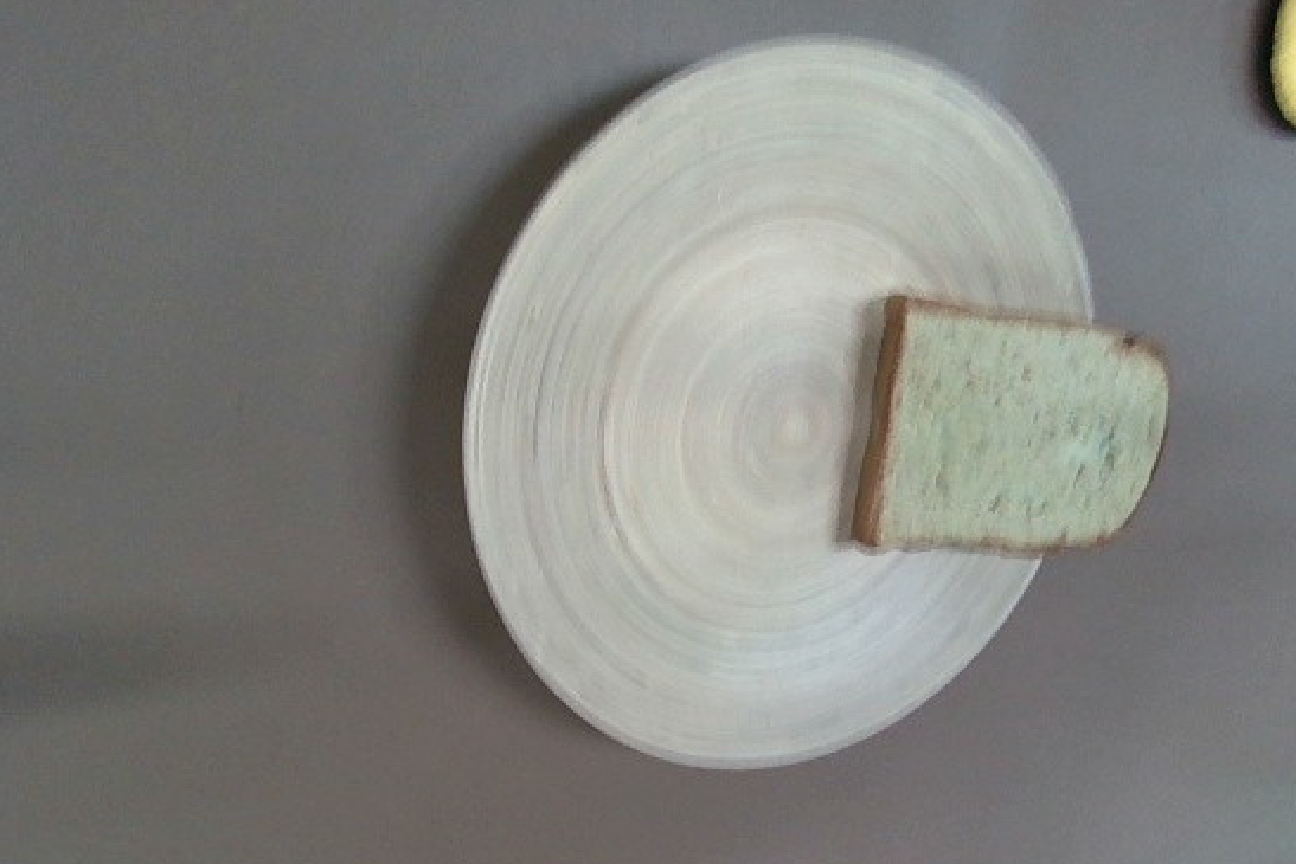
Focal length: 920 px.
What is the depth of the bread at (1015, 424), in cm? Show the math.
Actual size ≈ 10.7 cm
Opposite edges: (997, 550), (1032, 319)
Apparent size = √((1032 − 997)² + (550 − 319)²) = 234 px
Depth = focal length × actual size / apparent size = 920 × 10.7 / 234 = 42.1 cm
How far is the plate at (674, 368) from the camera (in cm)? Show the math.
Actual size ≈ 29.8 cm
Opposite edges: (692, 764), (842, 41)
Apparent size = √((842 − 692)² + (764 − 41)²) = 738 px
Depth = focal length × actual size / apparent size = 920 × 29.8 / 738 = 37.1 cm
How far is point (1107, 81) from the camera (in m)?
0.44
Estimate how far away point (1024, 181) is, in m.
0.39
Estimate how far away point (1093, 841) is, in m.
0.62
